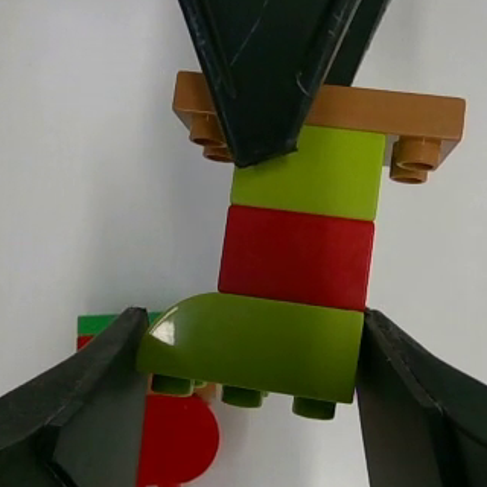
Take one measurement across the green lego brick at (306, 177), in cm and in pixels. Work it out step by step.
True span ~ 1.9 cm
Edge pixels: (303, 212), (313, 126)
Span in the image = sqrt((313 - 303)**2 + (212 - 126)**2) = 87 px
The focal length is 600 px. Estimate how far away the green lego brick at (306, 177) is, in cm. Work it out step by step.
Distance from the camera = focal length * true span / span in the image = 600 * 1.9 / 87 = 13.1 cm
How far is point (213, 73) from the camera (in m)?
0.11
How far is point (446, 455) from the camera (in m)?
0.08
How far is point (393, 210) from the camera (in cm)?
34.2
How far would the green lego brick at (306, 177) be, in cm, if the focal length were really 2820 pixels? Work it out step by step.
Distance from the camera = focal length * true span / span in the image = 2820 * 1.9 / 87 = 61.6 cm
